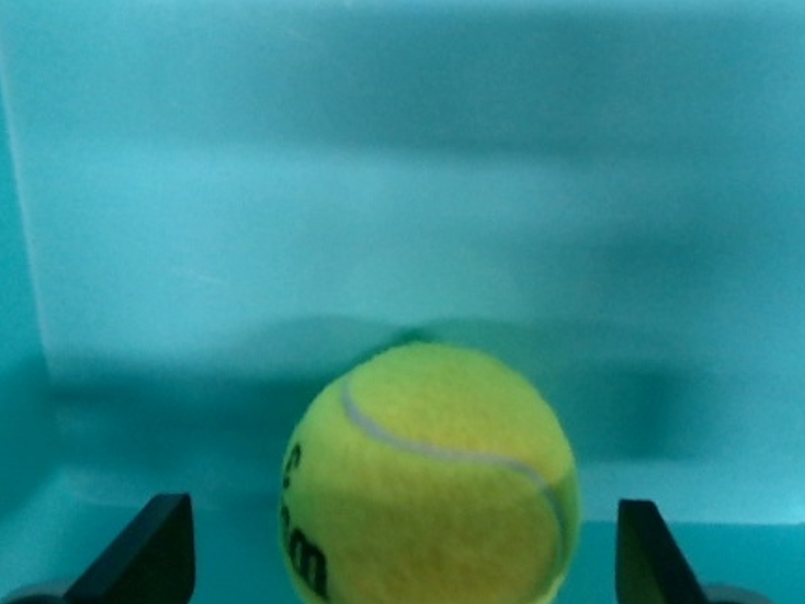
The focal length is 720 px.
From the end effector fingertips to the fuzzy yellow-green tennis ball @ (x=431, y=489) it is 0.027 metres.
